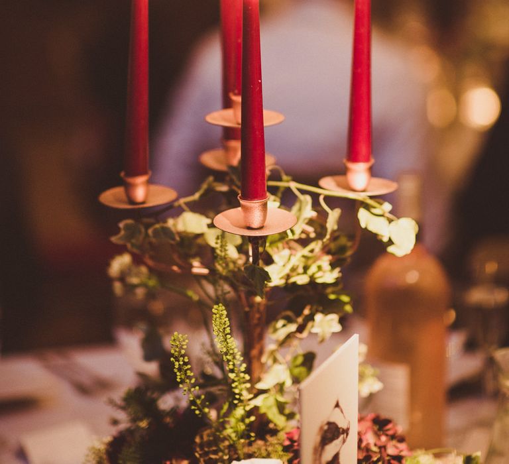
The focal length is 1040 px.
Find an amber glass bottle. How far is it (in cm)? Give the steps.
Pixel: (409, 333)
Edge pixels: (403, 176), (415, 447)
Apparent size = √((415 − 403)² + (447 − 176)²) = 271 px
Real size ≈ 32.6 cm
Distance = focal length × real size ÷ apparent size = 1040 × 32.6 ÷ 271 = 125.1 cm
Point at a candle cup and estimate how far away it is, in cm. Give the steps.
Pixel: (254, 212)
Edge pixels: (250, 200), (258, 228)
Apparent size = √((258 − 250)² + (228 − 200)²) = 29 px
Real size ≈ 2.4 cm
Distance = focal length × real size ÷ apparent size = 1040 × 2.4 ÷ 29 = 86.1 cm
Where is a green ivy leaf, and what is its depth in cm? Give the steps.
Pixel: (302, 213)
Edge pixels: (295, 236), (307, 195)
Apparent size = √((307 − 295)² + (236 − 195)²) = 43 px
Real size ≈ 3.9 cm
Distance = focal length × real size ÷ apparent size = 1040 × 3.9 ÷ 43 = 94.3 cm
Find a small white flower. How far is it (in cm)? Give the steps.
Pixel: (325, 325)
Edge pixels: (311, 331), (339, 320)
Apparent size = √((339 − 311)² + (331 − 320)²) = 30 px
Real size ≈ 2.7 cm
Distance = focal length × real size ÷ apparent size = 1040 × 2.7 ÷ 30 = 93.6 cm
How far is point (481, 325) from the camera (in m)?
1.402
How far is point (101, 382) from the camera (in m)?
1.411
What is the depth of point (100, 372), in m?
1.444
